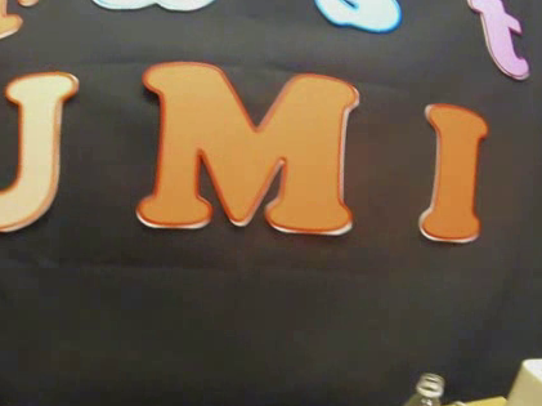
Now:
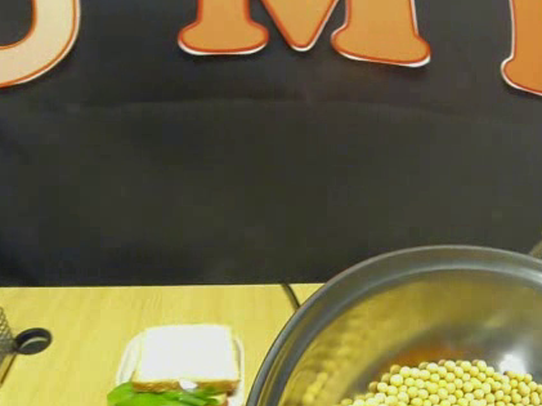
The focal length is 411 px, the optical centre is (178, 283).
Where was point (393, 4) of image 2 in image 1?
[323, 172]
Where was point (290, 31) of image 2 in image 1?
[230, 206]
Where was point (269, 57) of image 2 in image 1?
[211, 230]
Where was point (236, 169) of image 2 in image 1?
[177, 323]
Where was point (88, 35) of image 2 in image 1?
[64, 195]
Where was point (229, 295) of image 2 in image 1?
out of view
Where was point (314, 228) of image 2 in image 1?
[242, 372]
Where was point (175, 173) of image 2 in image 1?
[126, 323]
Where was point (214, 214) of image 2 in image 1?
[157, 359]
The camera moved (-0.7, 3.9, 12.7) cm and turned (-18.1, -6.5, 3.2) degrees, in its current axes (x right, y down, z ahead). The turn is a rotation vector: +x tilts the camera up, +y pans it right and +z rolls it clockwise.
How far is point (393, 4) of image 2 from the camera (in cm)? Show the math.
Same point in image 1: (323, 172)
Lens distortion: too large to triangulate
Depth ≈ 39.0 cm
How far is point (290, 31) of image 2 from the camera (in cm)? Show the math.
Same point in image 1: (230, 206)
Lens distortion: too large to triangulate
Depth ≈ 44.6 cm
